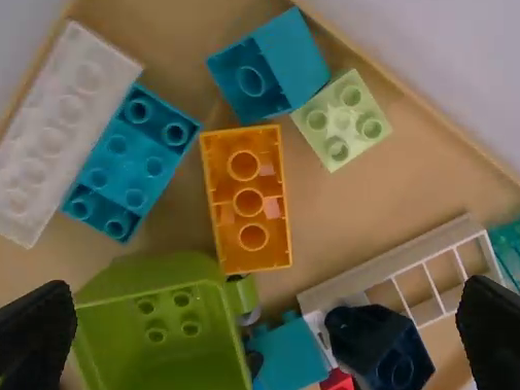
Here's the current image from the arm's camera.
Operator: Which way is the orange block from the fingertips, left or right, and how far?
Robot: 0.9cm to the left
